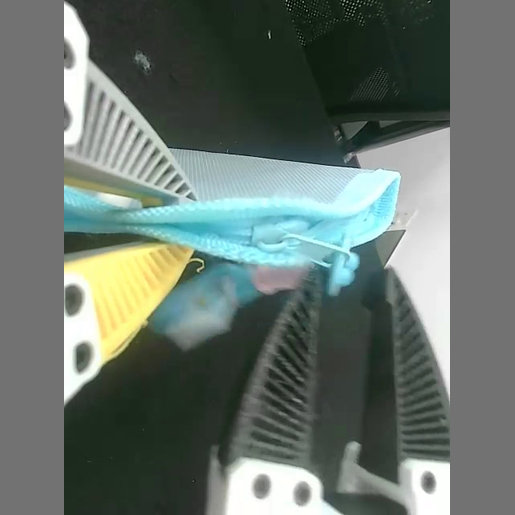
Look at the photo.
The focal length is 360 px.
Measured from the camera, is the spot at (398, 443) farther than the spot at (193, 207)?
yes
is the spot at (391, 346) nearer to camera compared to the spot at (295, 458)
no
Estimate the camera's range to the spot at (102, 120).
It's roughly 80 millimeters from the lens.
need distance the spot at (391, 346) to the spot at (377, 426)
Just about 32 millimeters.
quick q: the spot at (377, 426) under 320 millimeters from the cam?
yes
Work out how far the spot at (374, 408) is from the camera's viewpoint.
It's roughly 145 millimeters from the lens.
